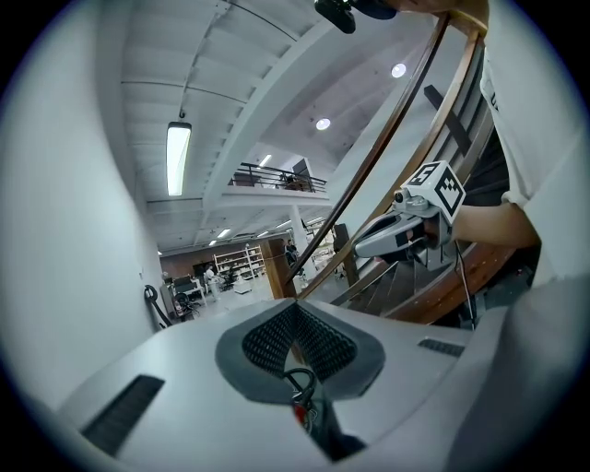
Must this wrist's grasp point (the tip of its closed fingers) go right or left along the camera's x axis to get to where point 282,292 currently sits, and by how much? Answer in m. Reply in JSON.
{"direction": "left", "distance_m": 0.108}

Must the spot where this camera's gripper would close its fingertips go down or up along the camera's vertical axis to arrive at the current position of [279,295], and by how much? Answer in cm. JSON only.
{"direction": "down", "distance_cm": 48.0}

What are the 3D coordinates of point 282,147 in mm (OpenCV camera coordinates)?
(-478, -3458, 5096)

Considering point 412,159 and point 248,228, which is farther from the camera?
point 248,228

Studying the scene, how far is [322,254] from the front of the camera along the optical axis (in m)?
5.406

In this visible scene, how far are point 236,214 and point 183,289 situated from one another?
3.199 metres

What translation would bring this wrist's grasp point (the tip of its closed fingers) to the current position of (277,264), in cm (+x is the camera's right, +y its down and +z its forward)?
(-14.6, 20.2, 103.9)

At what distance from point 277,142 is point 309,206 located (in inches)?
109.92

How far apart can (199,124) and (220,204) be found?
73.07 inches

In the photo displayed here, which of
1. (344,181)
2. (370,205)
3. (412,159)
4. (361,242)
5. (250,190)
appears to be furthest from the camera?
(250,190)

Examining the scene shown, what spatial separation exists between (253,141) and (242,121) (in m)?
0.265

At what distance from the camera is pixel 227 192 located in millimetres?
2805

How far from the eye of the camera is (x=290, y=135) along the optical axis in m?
4.705

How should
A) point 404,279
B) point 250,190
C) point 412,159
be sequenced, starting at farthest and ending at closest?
point 250,190
point 404,279
point 412,159

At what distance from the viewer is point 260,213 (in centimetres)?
480.1

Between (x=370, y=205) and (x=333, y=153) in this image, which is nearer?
(x=370, y=205)

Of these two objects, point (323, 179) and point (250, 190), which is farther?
point (323, 179)

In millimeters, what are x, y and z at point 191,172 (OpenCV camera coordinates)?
(-1529, -905, 1700)

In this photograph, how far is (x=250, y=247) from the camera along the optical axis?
6030 mm

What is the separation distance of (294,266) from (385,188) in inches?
64.72

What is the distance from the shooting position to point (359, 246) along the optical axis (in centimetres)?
18.6

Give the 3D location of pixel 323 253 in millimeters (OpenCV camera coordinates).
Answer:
(1133, 766, 5421)

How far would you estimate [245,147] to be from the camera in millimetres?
1398

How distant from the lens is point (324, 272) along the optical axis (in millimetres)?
845

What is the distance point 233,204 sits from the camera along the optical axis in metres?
2.929

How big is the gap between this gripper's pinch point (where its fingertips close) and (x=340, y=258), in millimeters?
687

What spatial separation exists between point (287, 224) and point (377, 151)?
5.160m
